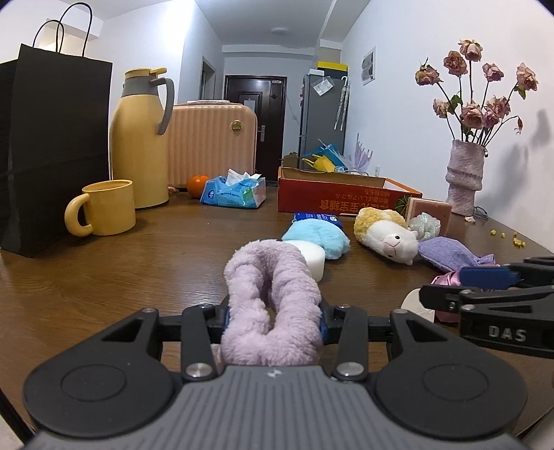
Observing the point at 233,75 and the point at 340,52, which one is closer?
the point at 340,52

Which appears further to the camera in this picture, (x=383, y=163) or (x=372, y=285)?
(x=383, y=163)

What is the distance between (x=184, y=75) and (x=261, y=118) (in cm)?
223.2

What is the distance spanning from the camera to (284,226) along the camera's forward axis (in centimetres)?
45.4

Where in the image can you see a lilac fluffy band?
[270,277]

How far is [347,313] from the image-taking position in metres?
0.101

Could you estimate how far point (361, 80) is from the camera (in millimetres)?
2310

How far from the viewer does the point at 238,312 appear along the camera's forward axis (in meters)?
0.107

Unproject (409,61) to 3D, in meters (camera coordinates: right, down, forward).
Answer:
(0.885, -1.124, 1.276)

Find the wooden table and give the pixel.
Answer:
(139, 263)

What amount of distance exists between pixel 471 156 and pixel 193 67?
3243 millimetres

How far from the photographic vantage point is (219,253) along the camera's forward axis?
0.336m

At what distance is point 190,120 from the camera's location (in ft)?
1.972

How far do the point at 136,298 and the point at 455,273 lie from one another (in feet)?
1.038

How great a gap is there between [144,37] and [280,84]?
2734mm

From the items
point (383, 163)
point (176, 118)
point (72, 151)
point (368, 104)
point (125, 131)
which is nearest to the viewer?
point (72, 151)

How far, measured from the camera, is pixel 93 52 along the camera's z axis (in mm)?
2091

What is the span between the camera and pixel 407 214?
459 millimetres

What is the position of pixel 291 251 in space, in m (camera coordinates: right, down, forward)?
(0.009, 0.011, 0.149)
